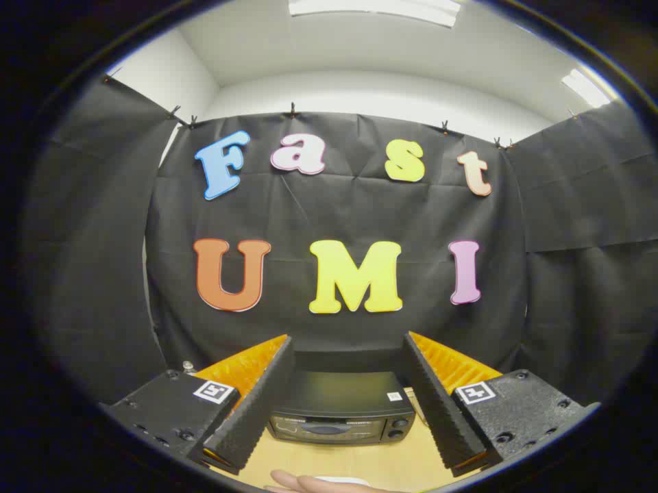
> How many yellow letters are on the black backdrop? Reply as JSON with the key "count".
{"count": 2}
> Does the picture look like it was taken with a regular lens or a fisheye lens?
A fisheye lens, with dark rounded edges.
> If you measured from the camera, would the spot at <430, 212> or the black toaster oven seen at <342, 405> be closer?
the black toaster oven seen at <342, 405>
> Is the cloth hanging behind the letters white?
No, it's black.
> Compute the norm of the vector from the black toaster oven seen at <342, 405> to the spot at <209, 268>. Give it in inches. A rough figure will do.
about 27 inches
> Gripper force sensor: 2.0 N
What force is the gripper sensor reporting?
2.0 N
